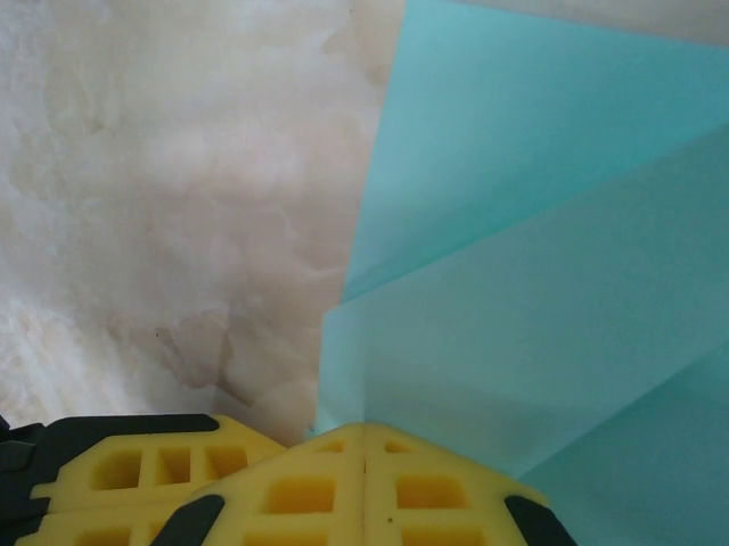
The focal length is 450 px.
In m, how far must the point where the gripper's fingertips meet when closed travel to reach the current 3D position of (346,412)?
0.01

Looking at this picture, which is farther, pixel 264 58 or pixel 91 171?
pixel 91 171

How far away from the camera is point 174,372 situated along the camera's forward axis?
0.487 ft

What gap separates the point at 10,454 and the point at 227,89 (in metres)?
0.10

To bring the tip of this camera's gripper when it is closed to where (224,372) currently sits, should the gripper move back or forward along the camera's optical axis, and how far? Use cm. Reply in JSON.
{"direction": "forward", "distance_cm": 3.8}

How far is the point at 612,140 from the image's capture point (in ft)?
0.21

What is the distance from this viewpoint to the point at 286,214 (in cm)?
10.1

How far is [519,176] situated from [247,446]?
8.8cm

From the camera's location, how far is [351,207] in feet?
0.30

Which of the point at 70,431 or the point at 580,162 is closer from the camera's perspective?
the point at 580,162

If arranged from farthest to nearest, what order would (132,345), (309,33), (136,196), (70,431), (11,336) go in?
(11,336), (132,345), (136,196), (70,431), (309,33)

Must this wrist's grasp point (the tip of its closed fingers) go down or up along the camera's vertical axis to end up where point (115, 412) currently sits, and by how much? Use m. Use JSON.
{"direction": "down", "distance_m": 0.021}

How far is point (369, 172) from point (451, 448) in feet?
0.19

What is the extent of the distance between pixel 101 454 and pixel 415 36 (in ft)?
0.36

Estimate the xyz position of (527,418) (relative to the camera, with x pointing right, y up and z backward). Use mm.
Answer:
(29, -25, -80)

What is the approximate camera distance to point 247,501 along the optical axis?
0.06 metres

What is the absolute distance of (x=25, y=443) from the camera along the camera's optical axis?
10.8 cm

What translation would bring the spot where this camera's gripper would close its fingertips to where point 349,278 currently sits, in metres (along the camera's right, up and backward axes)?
(-0.004, 0.035, -0.002)

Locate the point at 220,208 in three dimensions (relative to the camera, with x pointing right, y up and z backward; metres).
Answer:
(-0.036, 0.017, -0.113)

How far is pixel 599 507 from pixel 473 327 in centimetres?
3.8

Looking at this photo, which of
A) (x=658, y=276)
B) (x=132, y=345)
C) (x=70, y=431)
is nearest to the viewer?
(x=658, y=276)

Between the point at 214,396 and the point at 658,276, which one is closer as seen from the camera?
the point at 658,276

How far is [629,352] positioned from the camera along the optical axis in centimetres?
6.9

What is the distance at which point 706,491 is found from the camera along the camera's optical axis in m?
0.07

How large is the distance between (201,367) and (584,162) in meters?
0.12

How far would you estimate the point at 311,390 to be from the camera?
0.368 feet

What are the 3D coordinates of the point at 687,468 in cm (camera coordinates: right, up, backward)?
(5.0, -2.9, -6.9)
